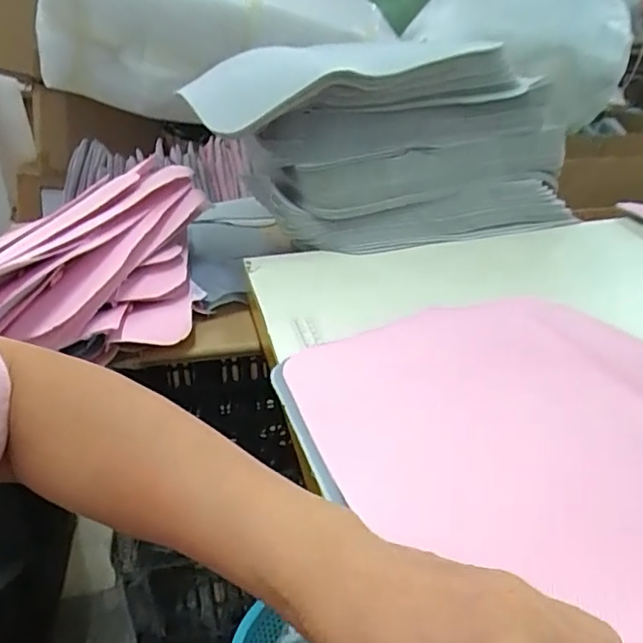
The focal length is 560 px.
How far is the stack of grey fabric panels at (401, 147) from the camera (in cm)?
68.4
